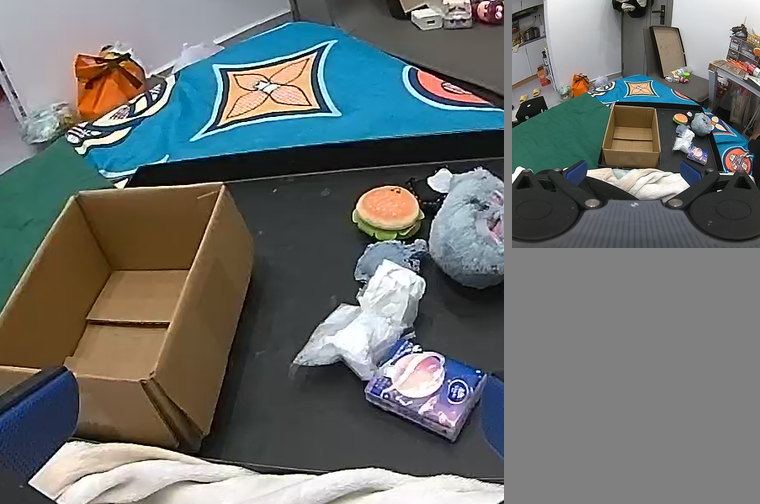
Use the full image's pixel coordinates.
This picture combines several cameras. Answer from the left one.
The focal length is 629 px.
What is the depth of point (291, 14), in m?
2.048
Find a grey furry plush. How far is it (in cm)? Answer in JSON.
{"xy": [478, 227], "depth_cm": 46.4}
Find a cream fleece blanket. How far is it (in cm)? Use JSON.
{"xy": [260, 494], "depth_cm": 36.0}
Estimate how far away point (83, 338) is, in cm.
54.9
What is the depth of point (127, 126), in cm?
86.0
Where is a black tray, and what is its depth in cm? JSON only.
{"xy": [302, 255], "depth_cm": 57.7}
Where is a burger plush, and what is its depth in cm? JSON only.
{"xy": [387, 211], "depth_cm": 54.2}
